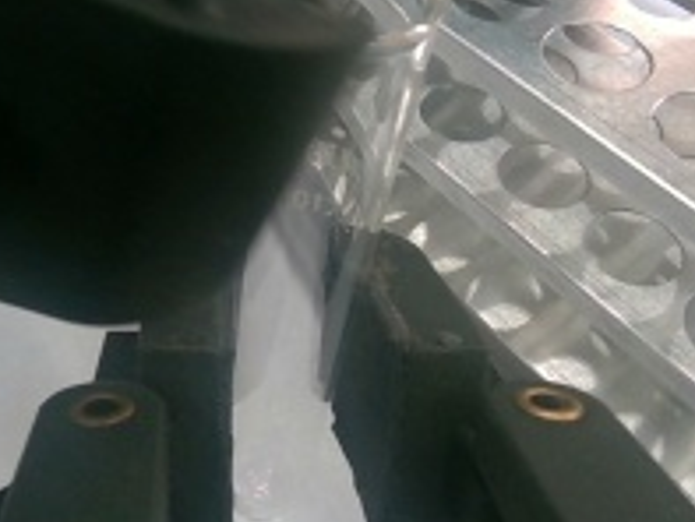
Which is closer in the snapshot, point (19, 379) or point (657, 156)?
point (657, 156)

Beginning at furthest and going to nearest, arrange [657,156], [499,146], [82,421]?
1. [499,146]
2. [657,156]
3. [82,421]

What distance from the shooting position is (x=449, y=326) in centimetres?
8.3

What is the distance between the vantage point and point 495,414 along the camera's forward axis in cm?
7.5

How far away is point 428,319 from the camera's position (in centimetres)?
8.4

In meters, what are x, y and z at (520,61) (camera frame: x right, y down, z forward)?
(0.029, -0.034, 0.142)

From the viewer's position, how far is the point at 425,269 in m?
0.097

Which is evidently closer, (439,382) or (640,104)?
(439,382)

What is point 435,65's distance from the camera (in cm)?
15.5

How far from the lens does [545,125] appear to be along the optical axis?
138 millimetres

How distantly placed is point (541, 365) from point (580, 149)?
0.185ft

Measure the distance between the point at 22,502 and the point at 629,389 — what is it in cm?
12.9

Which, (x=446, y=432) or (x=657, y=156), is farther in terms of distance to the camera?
(x=657, y=156)

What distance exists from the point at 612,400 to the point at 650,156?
57 millimetres

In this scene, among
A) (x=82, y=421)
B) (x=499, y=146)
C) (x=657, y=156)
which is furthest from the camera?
(x=499, y=146)

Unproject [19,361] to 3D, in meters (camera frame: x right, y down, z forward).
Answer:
(-0.078, 0.024, 0.173)

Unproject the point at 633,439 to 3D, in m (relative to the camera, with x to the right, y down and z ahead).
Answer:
(0.025, 0.016, 0.073)

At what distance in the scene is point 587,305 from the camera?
5.99 inches

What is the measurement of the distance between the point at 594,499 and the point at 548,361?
0.112m

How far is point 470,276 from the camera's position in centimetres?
17.9

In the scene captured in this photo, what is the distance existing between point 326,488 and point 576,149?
8.5 centimetres

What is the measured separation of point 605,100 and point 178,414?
9.4 centimetres

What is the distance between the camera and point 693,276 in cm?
14.0
